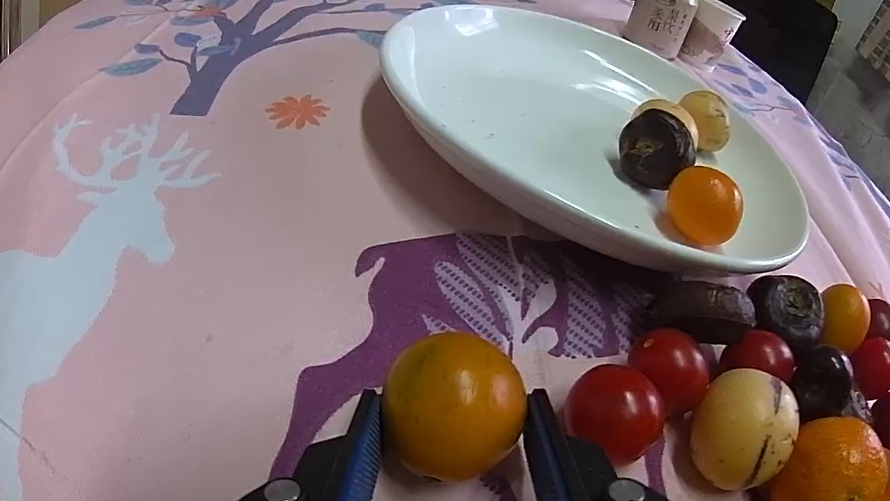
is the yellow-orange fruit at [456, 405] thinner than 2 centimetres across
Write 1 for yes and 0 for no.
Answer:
0
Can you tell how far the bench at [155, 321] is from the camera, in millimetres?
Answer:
Looks like 133 millimetres.
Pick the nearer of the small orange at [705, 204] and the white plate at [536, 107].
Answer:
Going with the small orange.
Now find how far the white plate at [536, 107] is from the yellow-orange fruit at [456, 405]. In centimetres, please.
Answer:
About 20.7 centimetres apart.
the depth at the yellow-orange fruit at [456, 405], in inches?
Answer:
Around 4.1 inches.
